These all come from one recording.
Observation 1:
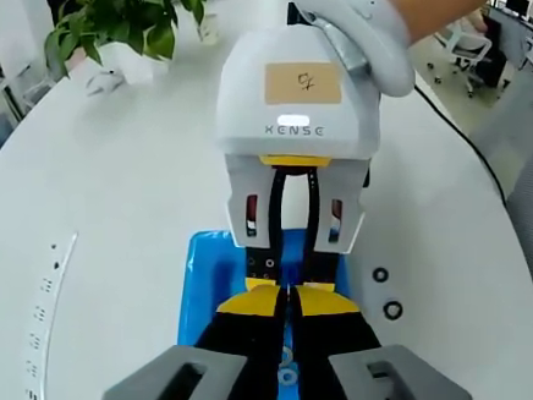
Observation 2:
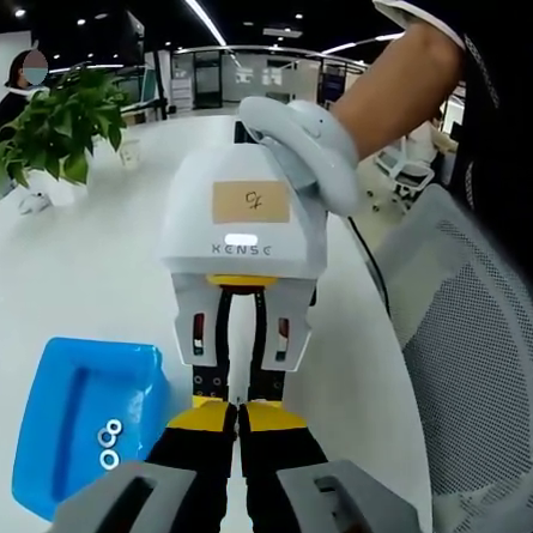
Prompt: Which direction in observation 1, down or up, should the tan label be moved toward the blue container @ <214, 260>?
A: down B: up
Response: A

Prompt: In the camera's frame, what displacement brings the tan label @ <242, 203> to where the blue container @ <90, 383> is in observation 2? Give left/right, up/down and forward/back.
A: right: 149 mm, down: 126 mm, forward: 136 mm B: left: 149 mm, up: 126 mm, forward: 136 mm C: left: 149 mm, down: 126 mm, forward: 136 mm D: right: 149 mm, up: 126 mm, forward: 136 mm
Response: C

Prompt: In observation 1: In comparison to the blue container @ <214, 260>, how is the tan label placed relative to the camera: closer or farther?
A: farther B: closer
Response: B

